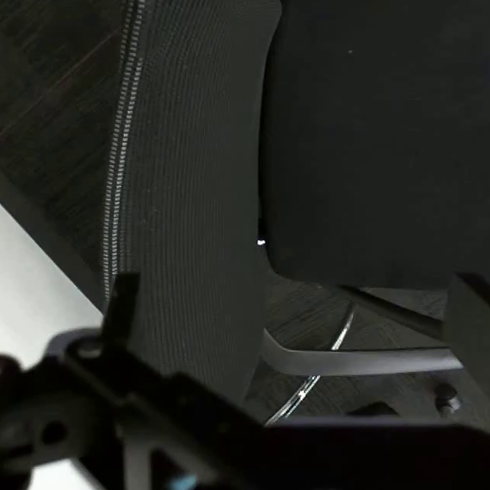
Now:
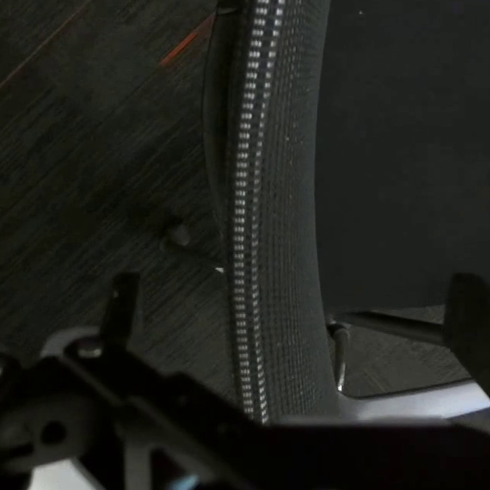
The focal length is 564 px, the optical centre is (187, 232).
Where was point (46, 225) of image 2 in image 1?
hidden
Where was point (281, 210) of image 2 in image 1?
[143, 249]
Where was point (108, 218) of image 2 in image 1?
hidden
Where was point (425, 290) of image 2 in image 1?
[389, 274]
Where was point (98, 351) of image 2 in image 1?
on the gripper
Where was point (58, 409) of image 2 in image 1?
on the gripper
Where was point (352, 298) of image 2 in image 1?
[327, 271]
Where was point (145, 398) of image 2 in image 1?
on the gripper
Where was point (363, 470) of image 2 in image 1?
on the gripper
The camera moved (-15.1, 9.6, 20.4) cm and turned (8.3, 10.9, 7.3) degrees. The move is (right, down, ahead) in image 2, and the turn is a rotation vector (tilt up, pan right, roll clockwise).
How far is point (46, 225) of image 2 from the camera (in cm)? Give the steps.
Match in image 1: hidden, so can't triangulate
Estimated depth ≈ 115.6 cm
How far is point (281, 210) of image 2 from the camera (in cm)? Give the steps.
Match in image 1: (143, 249)
Lens distortion: small
Without the rotation = (143, 249) rotated by (-8.3, -10.9, -7.3) degrees = (39, 347)
Parallax in x = 39 − 281 = -242 px
Pixels from centre = 39 − 187 = -148 px
Depth = (focal length × move right − pixels from centre × move ahead) ÷ parallax = (564 × (-15.1) − (-148) × 20.4) ÷ (-242) = (-8516.4 − (-3019.2)) ÷ (-242) = -5497.2 ÷ (-242) = 22.7 cm
